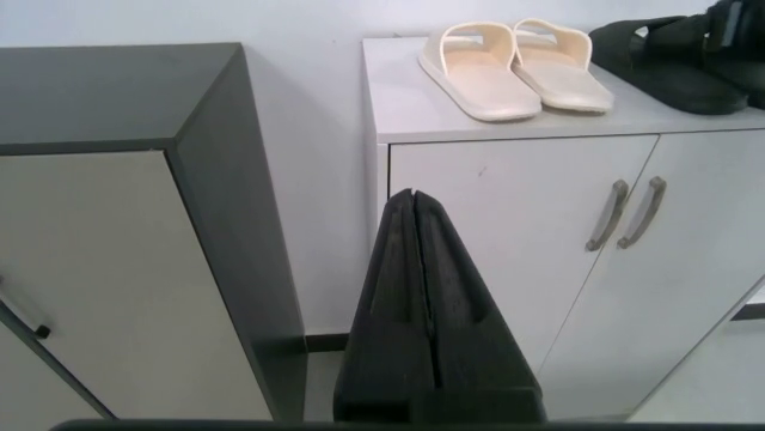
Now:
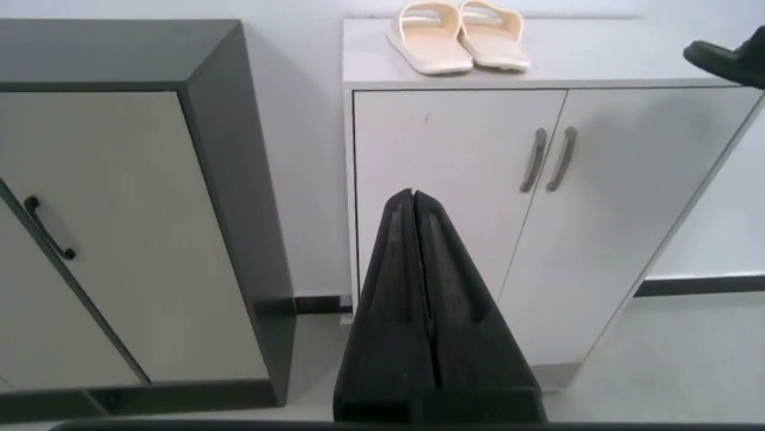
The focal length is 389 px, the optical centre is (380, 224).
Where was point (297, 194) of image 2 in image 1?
[309, 231]
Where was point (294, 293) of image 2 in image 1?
[305, 332]
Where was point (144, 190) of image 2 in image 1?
[126, 264]
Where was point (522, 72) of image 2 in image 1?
[603, 114]
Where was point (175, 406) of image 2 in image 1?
out of view
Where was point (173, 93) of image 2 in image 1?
[160, 153]
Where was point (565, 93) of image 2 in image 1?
[656, 139]
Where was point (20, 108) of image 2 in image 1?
out of view
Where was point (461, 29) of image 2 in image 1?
[516, 56]
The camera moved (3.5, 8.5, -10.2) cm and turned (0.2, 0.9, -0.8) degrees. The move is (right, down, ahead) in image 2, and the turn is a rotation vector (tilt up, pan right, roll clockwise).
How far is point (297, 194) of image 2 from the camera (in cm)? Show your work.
In image 1: (309, 231)
Lens distortion: small
Corrected for the turn = (309, 231) rotated by (-0.2, -0.9, 0.8) degrees = (303, 231)
Parallax in y = 231 − 194 = 37 px
Pixels from centre = 231 − 224 = 7 px
Depth = (focal length × move down − pixels from centre × move ahead) ÷ parallax = (389 × 8.5 − 7 × (-10.2)) ÷ 37 = (3306.5 − (-71.4)) ÷ 37 = 3377.9 ÷ 37 = 91.3 cm
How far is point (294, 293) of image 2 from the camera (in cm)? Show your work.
In image 1: (305, 332)
Lens distortion: small
Corrected for the turn = (305, 332) rotated by (-0.2, -0.9, 0.8) degrees = (297, 333)
Parallax in y = 333 − 293 = 40 px
Pixels from centre = 333 − 224 = 109 px
Depth = (focal length × move down − pixels from centre × move ahead) ÷ parallax = (389 × 8.5 − 109 × (-10.2)) ÷ 40 = (3306.5 − (-1111.8)) ÷ 40 = 4418.3 ÷ 40 = 110.5 cm
